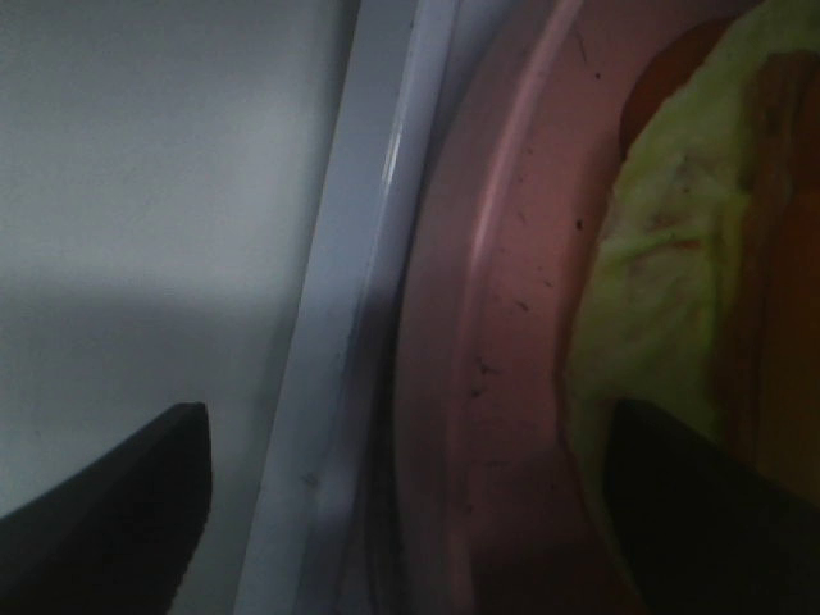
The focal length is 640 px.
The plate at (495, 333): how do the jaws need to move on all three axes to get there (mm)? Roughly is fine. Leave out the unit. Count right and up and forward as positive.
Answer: [15, 24, 1]
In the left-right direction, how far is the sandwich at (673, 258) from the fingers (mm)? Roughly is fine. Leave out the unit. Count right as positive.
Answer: 47
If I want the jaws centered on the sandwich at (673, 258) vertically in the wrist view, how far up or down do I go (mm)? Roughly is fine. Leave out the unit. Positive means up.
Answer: 35
